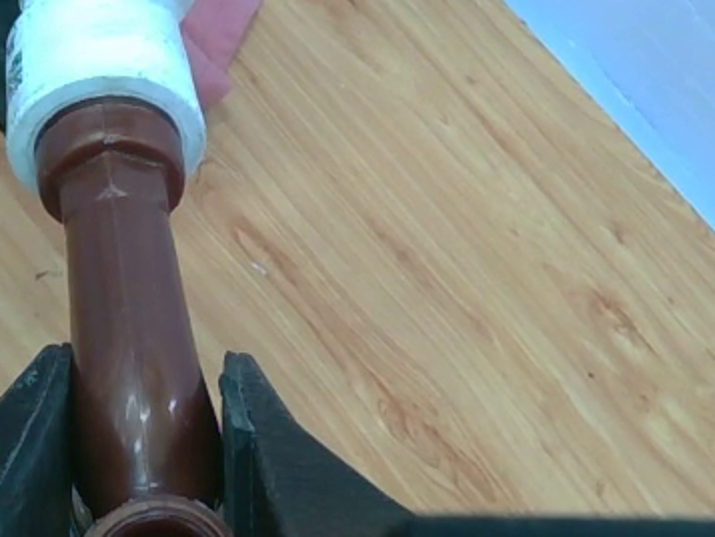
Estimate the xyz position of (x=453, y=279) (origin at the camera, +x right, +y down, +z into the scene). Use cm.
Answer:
(5.6, 0.7, 55.2)

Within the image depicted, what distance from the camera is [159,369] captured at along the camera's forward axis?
12.3cm

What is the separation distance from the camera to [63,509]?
11.5 cm

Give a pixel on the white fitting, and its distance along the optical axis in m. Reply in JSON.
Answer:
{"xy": [113, 43], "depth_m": 0.150}

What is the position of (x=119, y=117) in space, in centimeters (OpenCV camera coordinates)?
(-4.2, -2.7, 14.6)

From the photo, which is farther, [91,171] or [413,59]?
[413,59]

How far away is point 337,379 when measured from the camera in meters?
0.476

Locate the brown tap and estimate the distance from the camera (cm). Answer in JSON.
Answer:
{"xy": [133, 325], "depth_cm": 12.5}

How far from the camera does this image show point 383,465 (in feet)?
1.530

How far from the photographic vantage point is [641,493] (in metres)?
0.549

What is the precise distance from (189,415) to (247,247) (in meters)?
0.367

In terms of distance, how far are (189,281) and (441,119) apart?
24.3 cm

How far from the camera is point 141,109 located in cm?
14.9

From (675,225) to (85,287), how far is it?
0.622 meters

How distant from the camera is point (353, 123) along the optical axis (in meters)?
0.571

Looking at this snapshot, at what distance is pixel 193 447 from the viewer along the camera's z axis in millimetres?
117

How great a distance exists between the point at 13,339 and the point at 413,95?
336mm

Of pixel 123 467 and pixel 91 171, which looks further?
pixel 91 171

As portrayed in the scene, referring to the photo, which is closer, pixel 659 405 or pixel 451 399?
pixel 451 399
